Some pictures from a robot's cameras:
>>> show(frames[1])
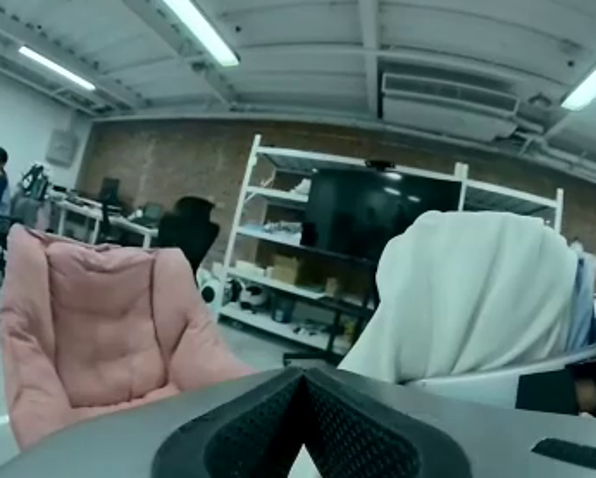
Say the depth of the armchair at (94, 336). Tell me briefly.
Approximately 0.64 meters.
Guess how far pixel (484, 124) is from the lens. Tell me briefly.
Roughly 2.10 meters from the viewpoint.
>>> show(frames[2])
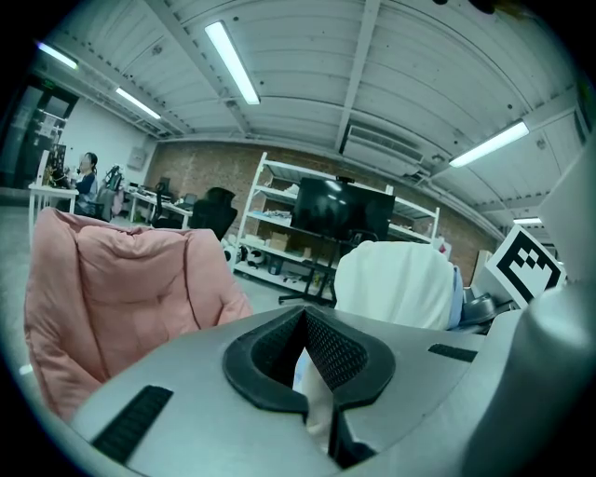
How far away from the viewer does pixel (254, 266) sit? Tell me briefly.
Somewhere near 2.18 meters.
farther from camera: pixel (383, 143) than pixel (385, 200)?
yes
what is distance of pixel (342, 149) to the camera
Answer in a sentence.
I'd estimate 2.35 meters.
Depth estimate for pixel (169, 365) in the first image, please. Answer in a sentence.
Pixel (169, 365) in the first image sits about 0.77 meters away.
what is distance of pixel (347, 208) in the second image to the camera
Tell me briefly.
1.65 meters, roughly.
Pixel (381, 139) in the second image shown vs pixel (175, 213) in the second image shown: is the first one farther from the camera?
no
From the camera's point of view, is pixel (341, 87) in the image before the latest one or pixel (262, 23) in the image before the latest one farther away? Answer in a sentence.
Pixel (341, 87) in the image before the latest one sits farther back.
